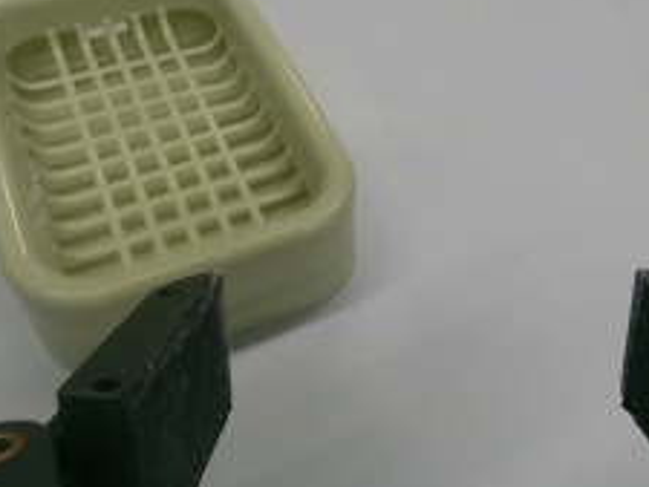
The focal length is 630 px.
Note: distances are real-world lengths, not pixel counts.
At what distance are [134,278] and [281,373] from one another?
0.04m

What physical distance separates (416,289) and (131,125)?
98mm

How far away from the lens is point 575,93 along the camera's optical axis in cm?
22.8

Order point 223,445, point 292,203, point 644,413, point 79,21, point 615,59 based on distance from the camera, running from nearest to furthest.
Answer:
point 644,413
point 223,445
point 292,203
point 79,21
point 615,59

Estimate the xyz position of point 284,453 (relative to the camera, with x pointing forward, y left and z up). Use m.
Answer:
(0.147, 0.009, -0.050)

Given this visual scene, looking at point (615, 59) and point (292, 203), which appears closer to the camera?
point (292, 203)

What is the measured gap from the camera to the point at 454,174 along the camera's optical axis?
202 mm

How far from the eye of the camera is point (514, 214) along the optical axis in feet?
0.63

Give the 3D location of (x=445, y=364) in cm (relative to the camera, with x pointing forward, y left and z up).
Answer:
(16.2, -3.2, -3.2)

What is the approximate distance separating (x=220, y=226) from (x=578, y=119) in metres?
0.14

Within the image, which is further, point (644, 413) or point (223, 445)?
point (223, 445)

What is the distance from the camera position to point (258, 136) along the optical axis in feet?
0.61

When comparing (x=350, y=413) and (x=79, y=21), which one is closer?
(x=350, y=413)

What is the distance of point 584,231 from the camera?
7.45 inches

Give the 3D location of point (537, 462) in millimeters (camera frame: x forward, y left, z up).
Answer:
(146, -52, -53)

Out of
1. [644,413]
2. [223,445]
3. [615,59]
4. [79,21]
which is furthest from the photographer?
[615,59]

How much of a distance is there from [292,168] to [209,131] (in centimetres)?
2.9

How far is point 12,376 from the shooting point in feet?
0.52

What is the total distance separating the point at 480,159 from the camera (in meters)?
0.21

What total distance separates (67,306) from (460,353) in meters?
0.10

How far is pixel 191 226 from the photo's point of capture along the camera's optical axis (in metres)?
0.16

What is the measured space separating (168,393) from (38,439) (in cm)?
1.5

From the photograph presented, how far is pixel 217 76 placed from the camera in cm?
20.3
